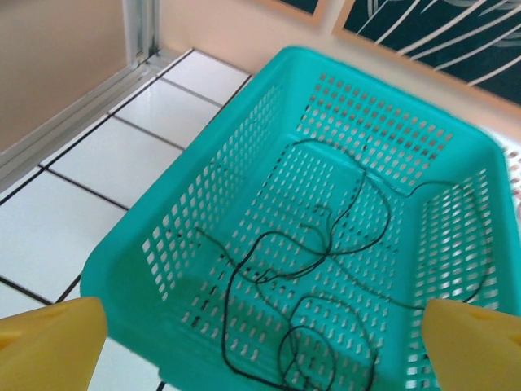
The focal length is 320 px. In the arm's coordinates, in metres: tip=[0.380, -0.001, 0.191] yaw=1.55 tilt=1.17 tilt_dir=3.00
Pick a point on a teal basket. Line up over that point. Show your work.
Teal basket: pixel (427, 231)
Spot straight below the gripper: (219, 369)
Gap right in the image ~ 0.232 m
Gap up in the image ~ 0.165 m
Image right, in the arm's axes = (cos(yaw), sin(yaw)) = (cos(1.55), sin(1.55)) = (0.021, 1.000)
Image up, in the arm's axes = (-sin(yaw), cos(yaw)) = (-1.000, 0.021)
Move = gap right * image right + gap up * image up = 0.232 * (0.021, 1.000) + 0.165 * (-1.000, 0.021) = (-0.160, 0.235) m
Goal = tip + move = (0.380, -0.001) + (-0.160, 0.235) = (0.220, 0.234) m
Distance to move = sqrt((-0.160)**2 + 0.235**2) = 0.284 m
Already lined up (within 0.02 m)? 0.284 >= 0.02, so no
